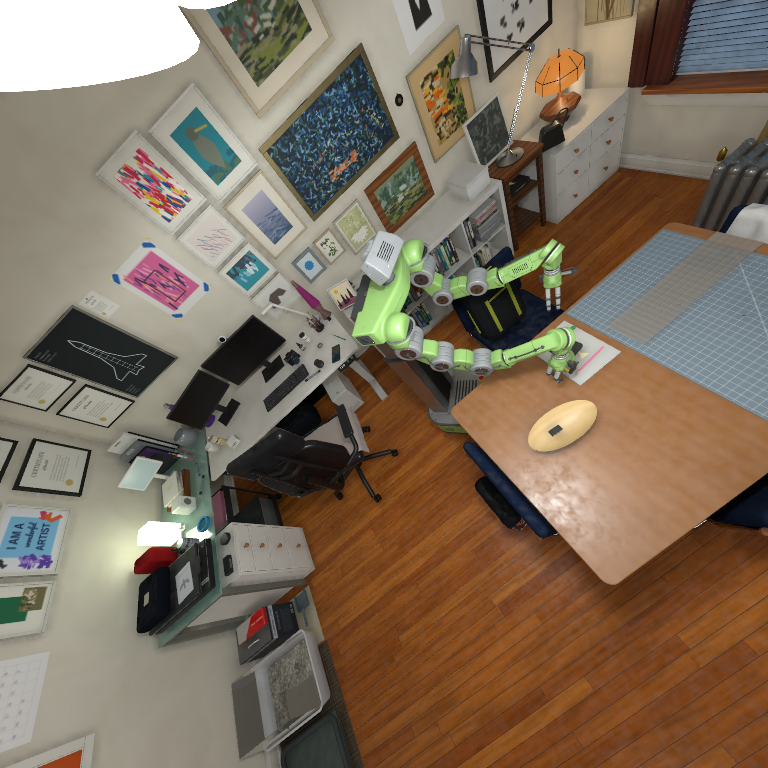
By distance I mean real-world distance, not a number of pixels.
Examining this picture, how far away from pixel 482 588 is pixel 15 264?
123.94 inches

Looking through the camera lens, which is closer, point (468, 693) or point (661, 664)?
point (661, 664)

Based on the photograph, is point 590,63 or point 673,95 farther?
point 590,63

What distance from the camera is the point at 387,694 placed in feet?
5.681

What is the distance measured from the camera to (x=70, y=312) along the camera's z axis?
1766 mm

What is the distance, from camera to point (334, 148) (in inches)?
74.19

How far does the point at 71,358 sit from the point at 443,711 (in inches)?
121.21

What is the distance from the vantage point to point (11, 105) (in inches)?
49.65

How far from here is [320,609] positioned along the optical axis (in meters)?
2.139

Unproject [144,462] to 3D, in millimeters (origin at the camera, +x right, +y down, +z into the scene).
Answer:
(-1850, 606, 2256)

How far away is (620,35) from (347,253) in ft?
7.698

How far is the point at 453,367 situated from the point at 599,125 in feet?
8.076

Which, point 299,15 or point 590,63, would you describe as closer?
point 299,15

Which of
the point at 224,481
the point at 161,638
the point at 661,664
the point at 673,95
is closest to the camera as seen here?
the point at 661,664

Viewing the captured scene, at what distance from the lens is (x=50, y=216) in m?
1.506

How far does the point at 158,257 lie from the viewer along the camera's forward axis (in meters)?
1.814

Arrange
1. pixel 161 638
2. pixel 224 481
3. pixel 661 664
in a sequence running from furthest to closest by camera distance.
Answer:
pixel 224 481 > pixel 161 638 > pixel 661 664

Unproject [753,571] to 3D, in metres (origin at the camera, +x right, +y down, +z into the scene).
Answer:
(1.639, 0.831, 1.295)

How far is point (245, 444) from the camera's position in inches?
87.20

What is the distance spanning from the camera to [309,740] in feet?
5.870

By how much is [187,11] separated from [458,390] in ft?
7.750

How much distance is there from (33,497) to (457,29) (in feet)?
12.804

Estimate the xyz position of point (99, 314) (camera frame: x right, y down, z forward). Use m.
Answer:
(-1.802, -0.440, 1.850)
